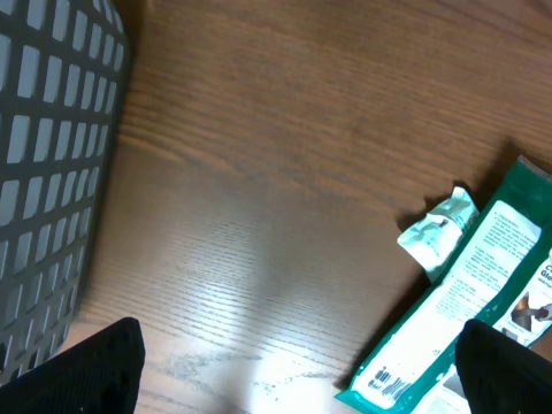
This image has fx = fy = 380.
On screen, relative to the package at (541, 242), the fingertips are lower.
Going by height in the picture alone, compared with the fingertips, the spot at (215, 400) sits lower.
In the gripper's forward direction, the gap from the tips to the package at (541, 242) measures 22 centimetres.
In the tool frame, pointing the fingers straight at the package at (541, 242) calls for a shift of 23 centimetres to the right and 11 centimetres down.
